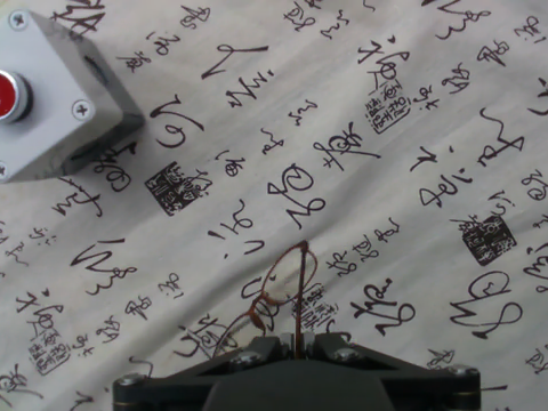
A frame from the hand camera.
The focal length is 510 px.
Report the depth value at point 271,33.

Roughly 0.361 metres.

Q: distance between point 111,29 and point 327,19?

That's roughly 0.152 metres.

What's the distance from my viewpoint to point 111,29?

The depth is 0.371 metres.

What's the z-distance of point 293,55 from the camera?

The depth is 0.361 metres.

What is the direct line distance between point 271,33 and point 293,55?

Estimated: 0.022 metres.

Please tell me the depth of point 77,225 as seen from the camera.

Somewhere near 0.390 metres.

